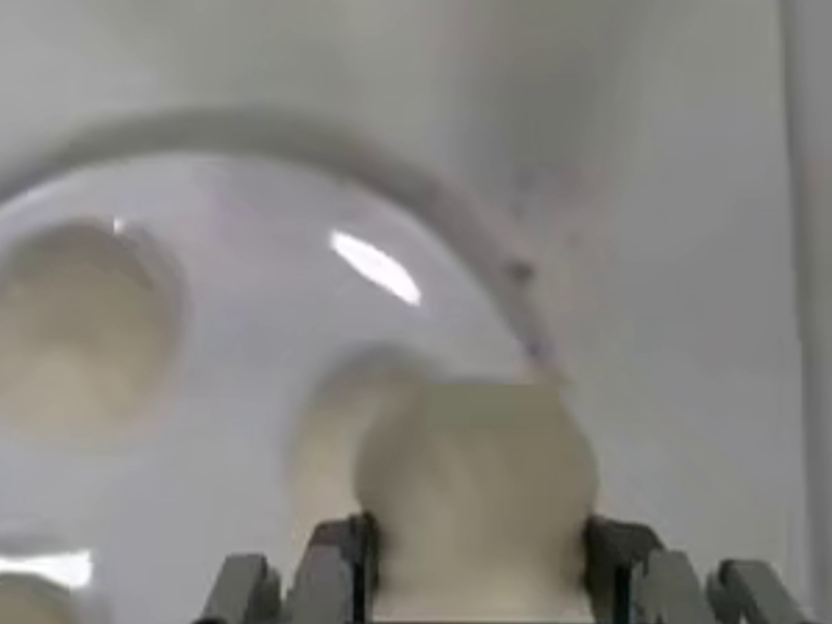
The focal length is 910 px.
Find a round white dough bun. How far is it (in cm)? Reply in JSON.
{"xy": [76, 302], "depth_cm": 40.9}
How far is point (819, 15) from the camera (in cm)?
50.8
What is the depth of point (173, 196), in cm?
43.3
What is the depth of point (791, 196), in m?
0.50
